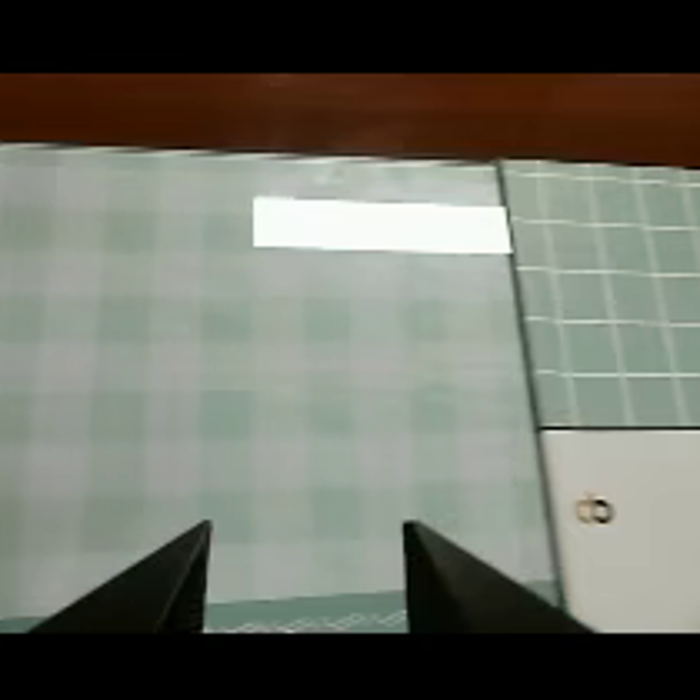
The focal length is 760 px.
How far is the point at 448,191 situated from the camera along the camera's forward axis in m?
0.71

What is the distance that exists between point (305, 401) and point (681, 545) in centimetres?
31.5

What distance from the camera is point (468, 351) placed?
64.5 centimetres

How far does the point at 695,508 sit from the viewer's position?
0.62 meters

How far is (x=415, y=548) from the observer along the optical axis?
179 millimetres

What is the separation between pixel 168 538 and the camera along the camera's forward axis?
525 mm

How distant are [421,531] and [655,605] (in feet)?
1.55

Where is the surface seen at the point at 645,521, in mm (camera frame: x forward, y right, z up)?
(611, 231, -135)

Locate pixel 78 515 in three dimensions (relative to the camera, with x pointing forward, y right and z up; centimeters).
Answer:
(51.8, -19.0, -11.5)

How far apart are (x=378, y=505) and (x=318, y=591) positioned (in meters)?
0.08

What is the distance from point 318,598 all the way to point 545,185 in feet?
1.45

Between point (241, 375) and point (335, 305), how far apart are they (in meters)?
0.10

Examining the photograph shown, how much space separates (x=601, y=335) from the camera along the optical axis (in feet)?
2.23

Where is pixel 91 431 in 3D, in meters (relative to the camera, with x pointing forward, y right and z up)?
(0.546, -0.189, -0.060)

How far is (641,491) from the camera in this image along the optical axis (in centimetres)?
62.2

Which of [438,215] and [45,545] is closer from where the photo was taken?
[45,545]

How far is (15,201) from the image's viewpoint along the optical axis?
2.010 ft

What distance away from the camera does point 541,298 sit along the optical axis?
0.69 metres

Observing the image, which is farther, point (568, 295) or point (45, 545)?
point (568, 295)

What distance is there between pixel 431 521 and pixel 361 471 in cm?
6.4

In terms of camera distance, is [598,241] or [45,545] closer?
[45,545]
